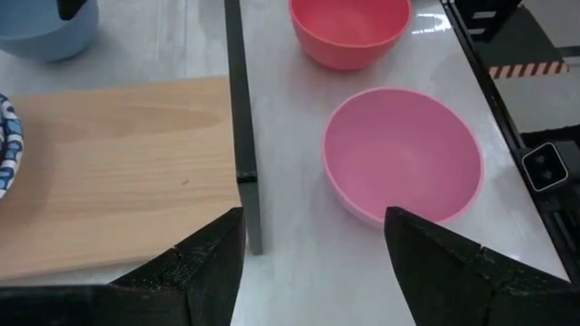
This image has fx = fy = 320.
Question: What distance is the spot at <118, 235> from the camera at?
Answer: Looks like 0.290 metres.

Question: Does the pink bowl near <403, 156> fall at a range of less than 0.21 metres from the camera?
Answer: no

Question: Is the spot at <538, 76> farther from the camera than the spot at <576, 179>?
Answer: yes

Question: Where along the depth axis is the spot at <545, 82>, counting from the camera?
Answer: Maybe 1.884 metres.

Question: Please identify which of the spot at <249, 268> and the spot at <534, 121> is nearest the camera.
Answer: The spot at <249, 268>, by the look of it.

Question: Quick one: depth of the spot at <577, 2>?
Answer: 2.258 metres from the camera.

Question: The spot at <545, 82> is how far from the pink bowl near <403, 156>?
Answer: It comes to 2.098 metres.

Question: Kindly provide the distance between the spot at <538, 76> and the spot at <577, 2>.
Answer: roughly 0.874 metres

